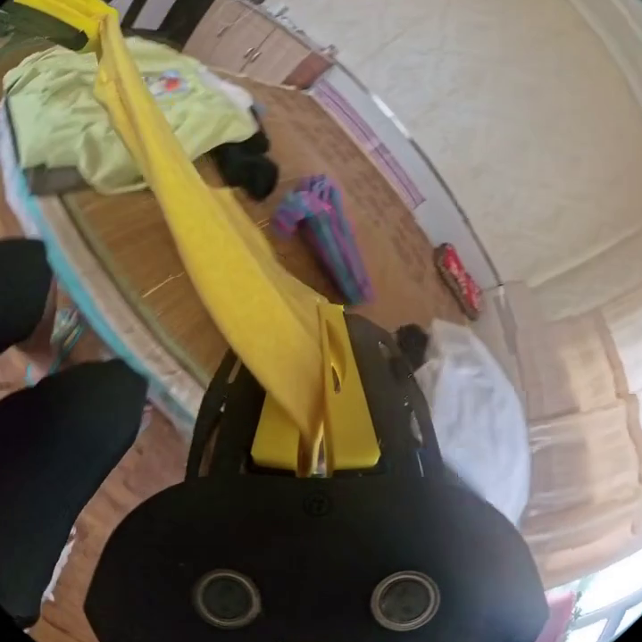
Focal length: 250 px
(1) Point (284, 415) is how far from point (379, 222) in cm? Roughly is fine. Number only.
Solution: 150
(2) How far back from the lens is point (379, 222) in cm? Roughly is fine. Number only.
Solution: 140
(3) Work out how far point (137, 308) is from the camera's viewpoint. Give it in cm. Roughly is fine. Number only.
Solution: 36
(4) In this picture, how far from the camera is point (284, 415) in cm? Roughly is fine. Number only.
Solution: 7
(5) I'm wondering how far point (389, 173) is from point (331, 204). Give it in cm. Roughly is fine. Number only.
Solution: 158
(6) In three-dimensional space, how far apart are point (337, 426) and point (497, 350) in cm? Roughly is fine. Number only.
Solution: 197
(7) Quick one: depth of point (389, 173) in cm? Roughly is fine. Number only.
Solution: 196
